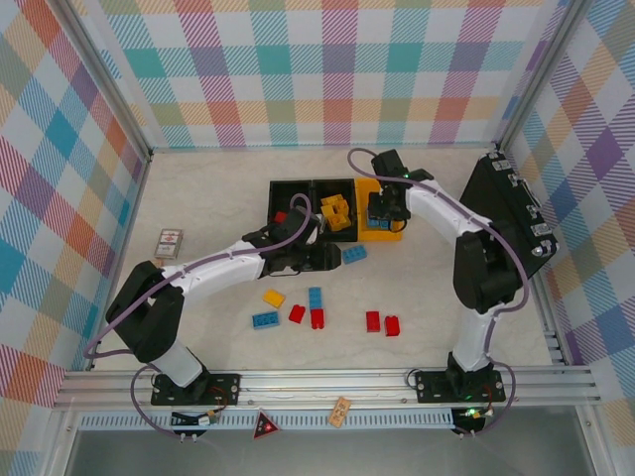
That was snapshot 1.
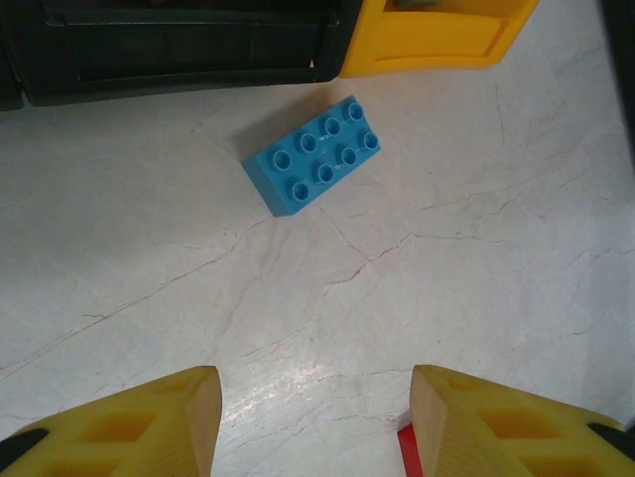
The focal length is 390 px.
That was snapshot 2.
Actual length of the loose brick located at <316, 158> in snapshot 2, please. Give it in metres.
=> It's 0.066 m long.
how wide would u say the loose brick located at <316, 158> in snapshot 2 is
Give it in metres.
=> About 0.031 m, judging by the image.
